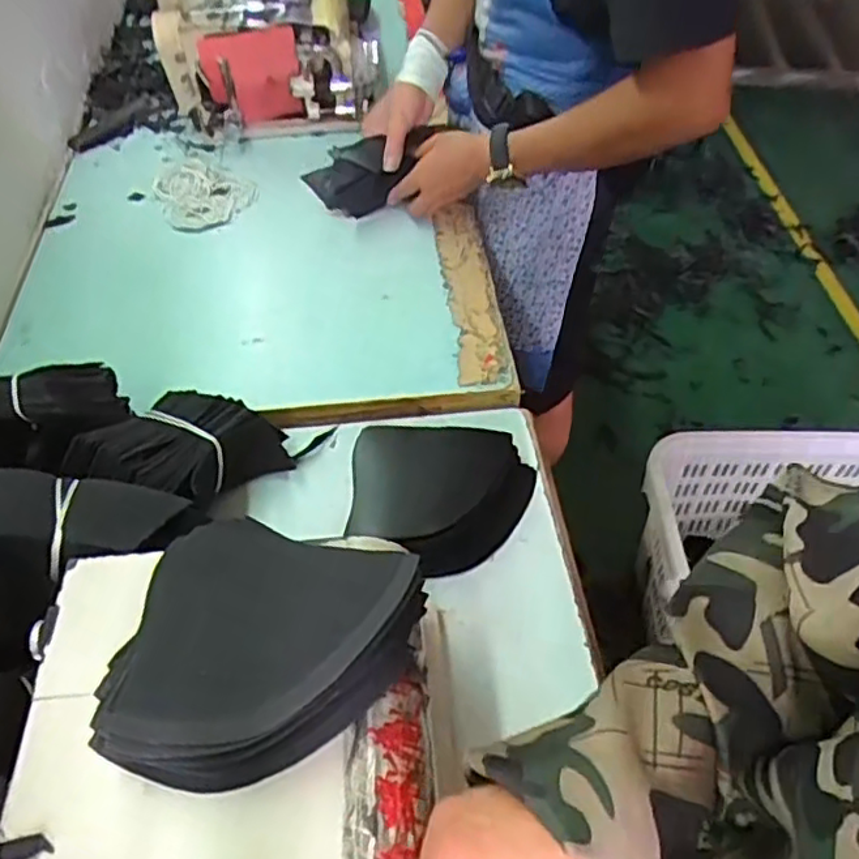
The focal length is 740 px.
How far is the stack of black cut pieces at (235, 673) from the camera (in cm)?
39.6
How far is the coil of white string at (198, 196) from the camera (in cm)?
93.3
